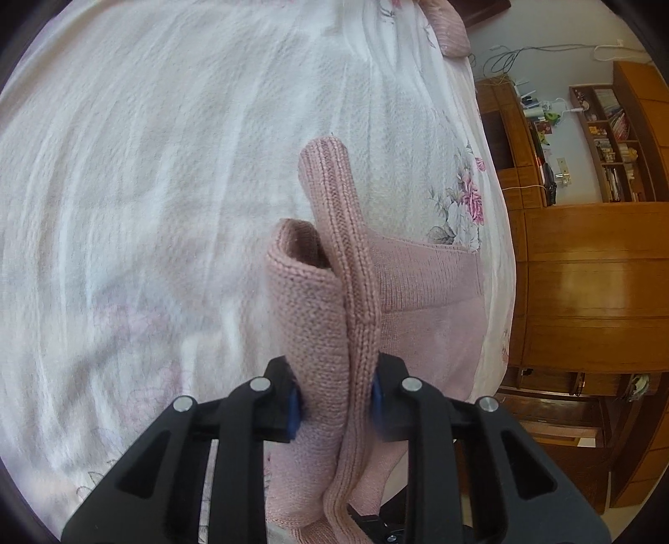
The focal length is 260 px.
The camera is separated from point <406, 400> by three inches.
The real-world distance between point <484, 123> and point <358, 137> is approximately eighty-three inches.
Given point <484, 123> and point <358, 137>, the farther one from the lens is point <484, 123>.
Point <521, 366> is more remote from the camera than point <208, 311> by fifty-two inches.
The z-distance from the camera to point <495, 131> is fifty-nine inches.
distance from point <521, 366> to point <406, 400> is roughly eighty inches
